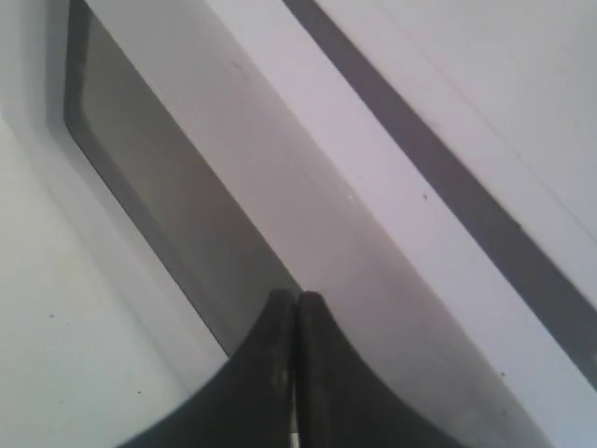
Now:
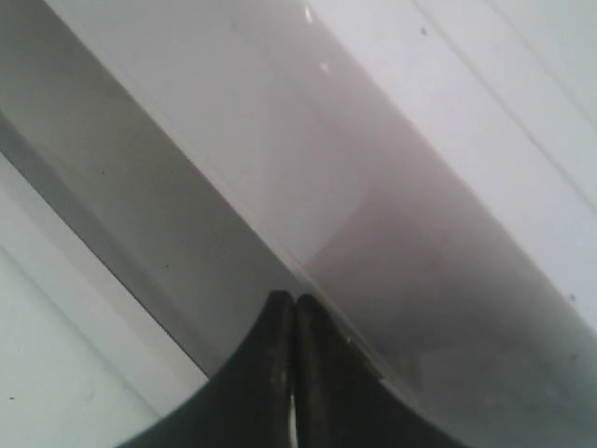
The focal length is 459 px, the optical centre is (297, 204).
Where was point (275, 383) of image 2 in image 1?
on the gripper
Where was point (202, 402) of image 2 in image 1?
on the gripper
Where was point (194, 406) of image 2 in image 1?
on the gripper
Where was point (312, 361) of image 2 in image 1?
on the gripper
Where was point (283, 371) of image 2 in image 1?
on the gripper
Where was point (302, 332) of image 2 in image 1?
on the gripper
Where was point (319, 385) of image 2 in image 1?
on the gripper
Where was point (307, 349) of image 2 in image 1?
on the gripper
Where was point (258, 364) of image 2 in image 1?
on the gripper
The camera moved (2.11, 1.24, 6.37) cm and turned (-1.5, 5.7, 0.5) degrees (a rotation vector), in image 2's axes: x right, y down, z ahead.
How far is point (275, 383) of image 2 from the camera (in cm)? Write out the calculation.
Same point in image 1: it moves with the camera, so can't triangulate
Estimated depth ≈ 7.6 cm
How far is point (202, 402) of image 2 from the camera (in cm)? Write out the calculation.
Same point in image 1: it moves with the camera, so can't triangulate
Estimated depth ≈ 7.0 cm
